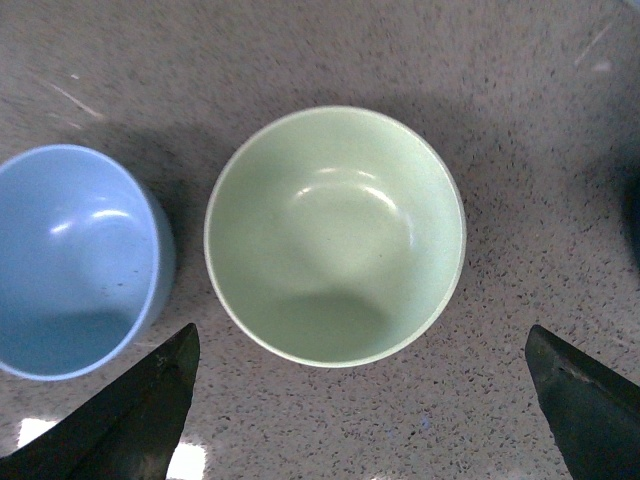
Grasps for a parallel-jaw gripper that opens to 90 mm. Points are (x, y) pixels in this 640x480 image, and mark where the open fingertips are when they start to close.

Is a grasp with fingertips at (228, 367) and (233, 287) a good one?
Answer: No

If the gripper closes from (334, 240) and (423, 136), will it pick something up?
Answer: Yes

